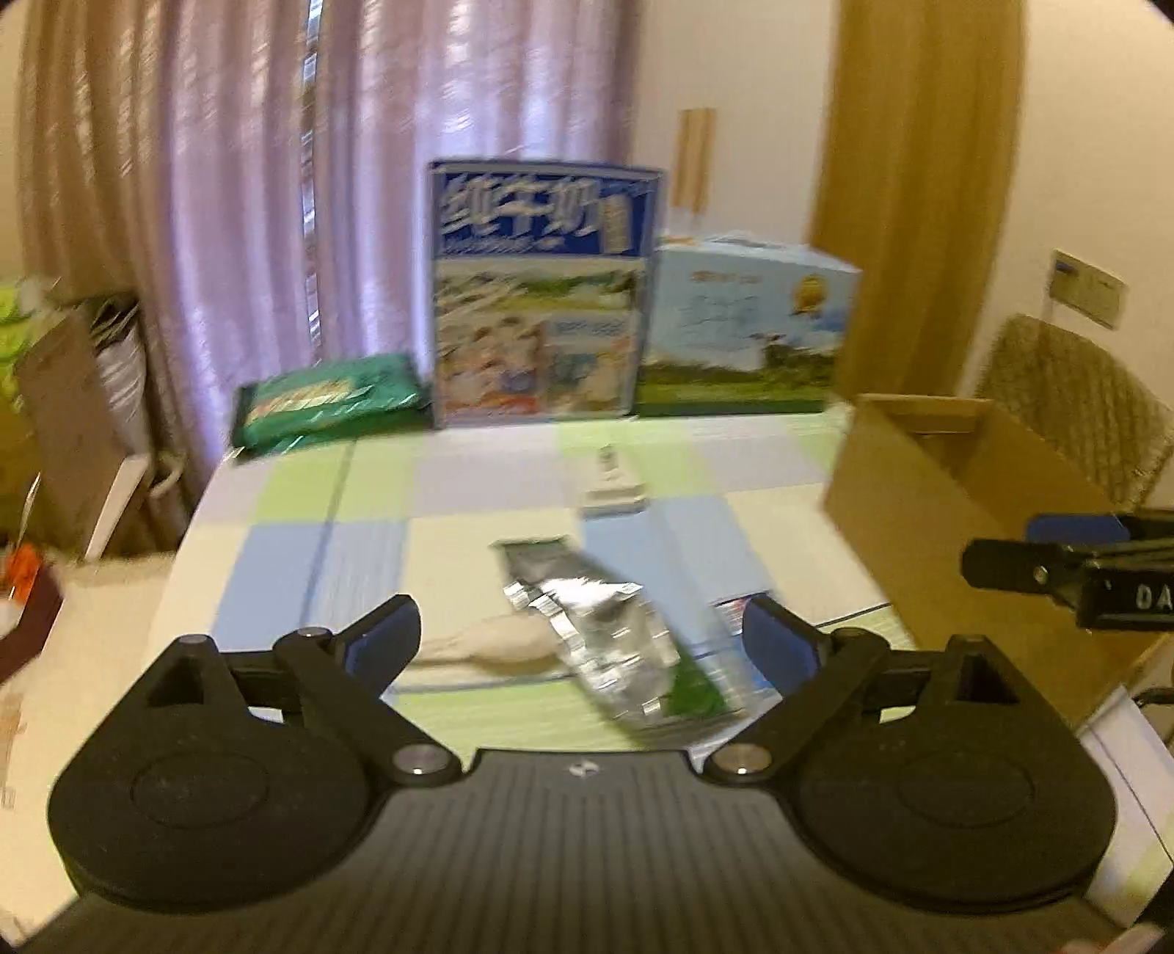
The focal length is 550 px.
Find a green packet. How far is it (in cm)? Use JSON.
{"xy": [368, 395], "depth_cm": 52.6}
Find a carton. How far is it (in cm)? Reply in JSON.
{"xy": [931, 475], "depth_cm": 35.4}
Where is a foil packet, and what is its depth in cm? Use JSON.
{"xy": [617, 643], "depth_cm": 32.5}
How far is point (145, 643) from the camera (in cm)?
56.1
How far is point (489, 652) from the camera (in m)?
0.32
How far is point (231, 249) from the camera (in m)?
1.15
